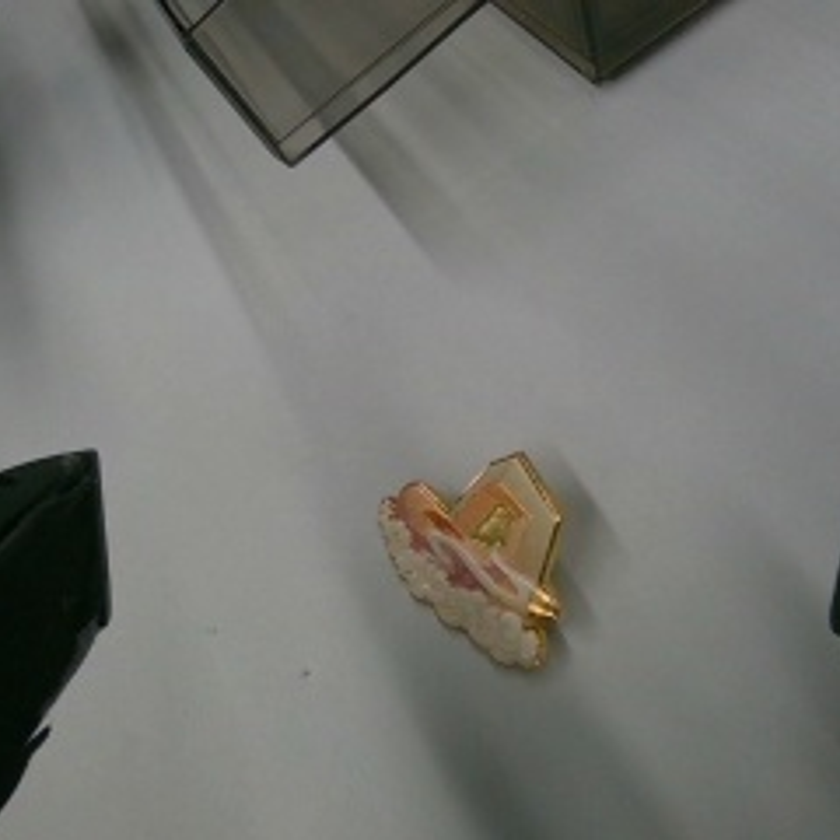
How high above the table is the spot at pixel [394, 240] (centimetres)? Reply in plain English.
Relative to the table, the height of the spot at pixel [394, 240] is 0 cm.
